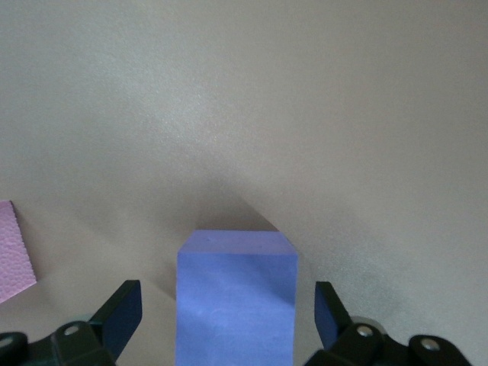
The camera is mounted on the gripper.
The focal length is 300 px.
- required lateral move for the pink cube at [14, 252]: left
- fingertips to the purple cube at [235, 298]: 18 millimetres
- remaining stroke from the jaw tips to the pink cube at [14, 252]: 27 millimetres
